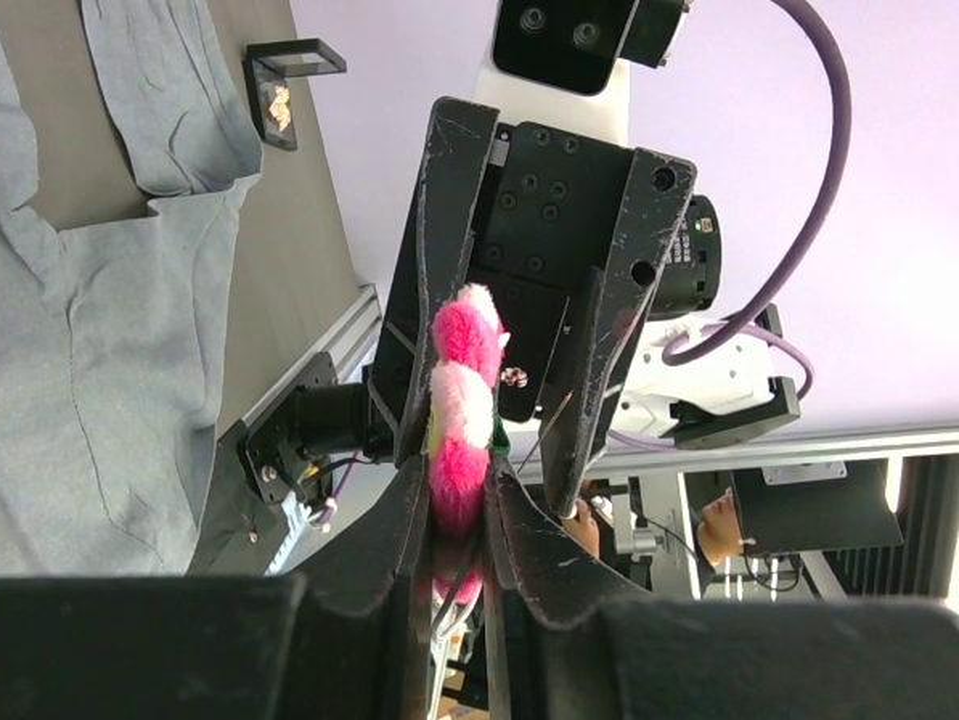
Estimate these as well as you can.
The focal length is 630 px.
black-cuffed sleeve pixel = Can't see any black-cuffed sleeve
